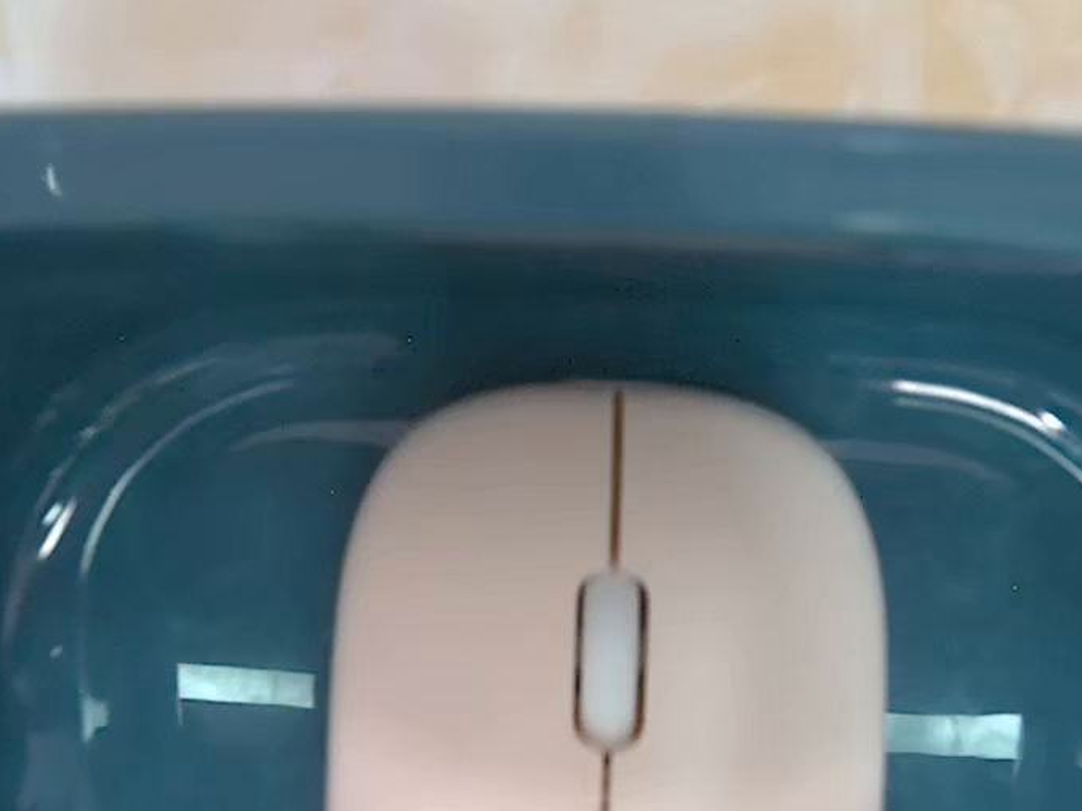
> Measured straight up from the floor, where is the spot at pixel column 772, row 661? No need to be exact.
2 centimetres
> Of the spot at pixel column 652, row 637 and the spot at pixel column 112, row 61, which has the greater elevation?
the spot at pixel column 652, row 637
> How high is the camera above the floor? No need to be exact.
12 centimetres
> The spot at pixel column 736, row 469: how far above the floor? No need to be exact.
2 centimetres
